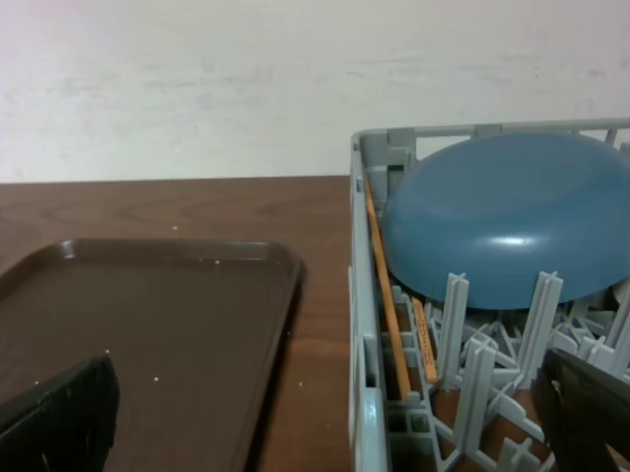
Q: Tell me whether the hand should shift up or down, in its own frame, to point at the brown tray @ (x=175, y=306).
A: Down.
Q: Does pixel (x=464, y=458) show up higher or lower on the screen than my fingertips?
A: Lower.
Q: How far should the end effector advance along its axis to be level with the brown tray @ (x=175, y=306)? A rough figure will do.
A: 25 cm.
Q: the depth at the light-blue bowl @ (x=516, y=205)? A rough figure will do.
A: 28 cm.
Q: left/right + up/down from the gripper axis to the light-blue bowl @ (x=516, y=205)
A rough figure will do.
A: Right: 13 cm / down: 3 cm.
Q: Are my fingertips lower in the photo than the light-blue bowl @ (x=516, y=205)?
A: Yes.
